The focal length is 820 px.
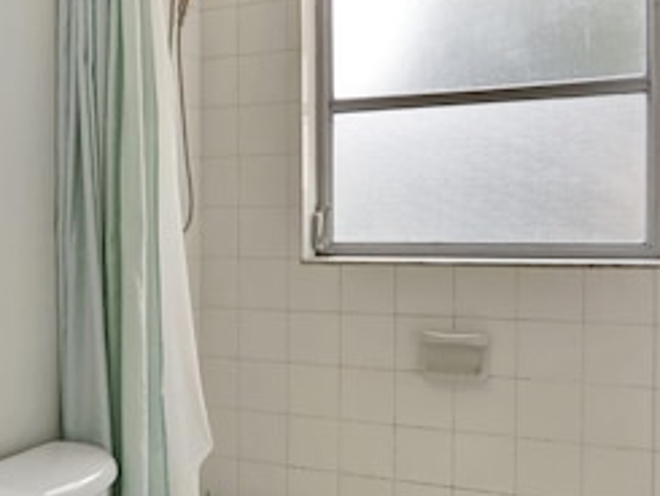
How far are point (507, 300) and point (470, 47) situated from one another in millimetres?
752

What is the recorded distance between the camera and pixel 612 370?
2409 millimetres

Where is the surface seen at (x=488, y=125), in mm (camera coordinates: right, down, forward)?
(436, -360, 2580)

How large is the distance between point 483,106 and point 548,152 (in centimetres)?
22

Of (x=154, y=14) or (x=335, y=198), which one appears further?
(x=335, y=198)

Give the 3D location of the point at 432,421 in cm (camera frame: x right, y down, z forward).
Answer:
(27, 50, 251)

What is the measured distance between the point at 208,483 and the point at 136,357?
1042 millimetres

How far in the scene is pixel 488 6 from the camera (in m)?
2.56

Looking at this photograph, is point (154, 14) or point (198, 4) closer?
point (154, 14)

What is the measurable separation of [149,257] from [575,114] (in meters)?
1.32

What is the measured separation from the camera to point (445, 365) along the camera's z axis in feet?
8.09

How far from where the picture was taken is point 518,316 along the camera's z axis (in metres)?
2.45

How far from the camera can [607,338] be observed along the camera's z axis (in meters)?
2.41

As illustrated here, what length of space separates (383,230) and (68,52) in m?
1.18

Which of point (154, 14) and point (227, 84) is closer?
point (154, 14)

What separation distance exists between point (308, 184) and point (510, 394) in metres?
0.83

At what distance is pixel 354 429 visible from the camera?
8.40 ft

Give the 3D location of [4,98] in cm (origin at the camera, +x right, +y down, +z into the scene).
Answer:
(-71, -33, 169)

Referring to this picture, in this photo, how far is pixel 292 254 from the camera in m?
2.61

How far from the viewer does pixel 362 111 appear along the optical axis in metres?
2.65

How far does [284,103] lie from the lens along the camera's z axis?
2.61 meters
